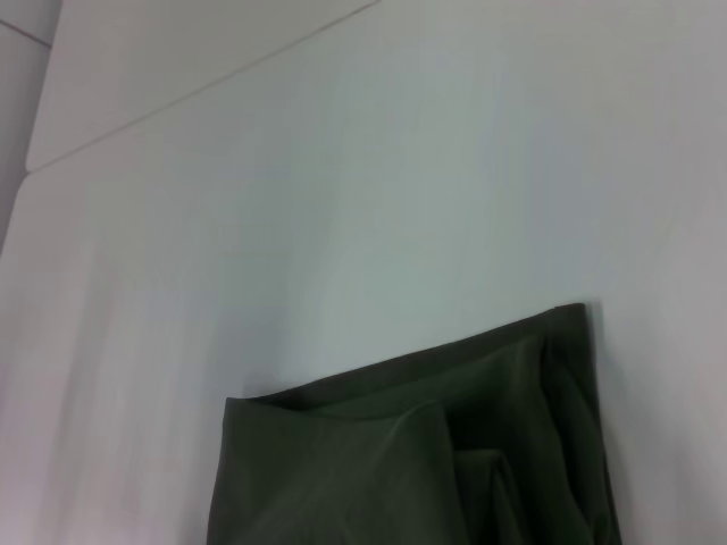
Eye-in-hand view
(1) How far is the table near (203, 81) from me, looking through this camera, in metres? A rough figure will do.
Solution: It's 0.64 metres away.
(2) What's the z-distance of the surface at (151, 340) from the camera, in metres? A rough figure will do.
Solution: 0.58 metres, roughly.
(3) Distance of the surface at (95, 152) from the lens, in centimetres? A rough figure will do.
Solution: Roughly 77 centimetres.
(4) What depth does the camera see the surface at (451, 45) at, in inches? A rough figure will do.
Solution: It's about 17 inches away.
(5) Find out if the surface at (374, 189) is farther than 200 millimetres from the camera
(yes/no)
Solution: Yes
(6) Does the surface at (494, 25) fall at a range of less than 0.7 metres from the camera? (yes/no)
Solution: Yes
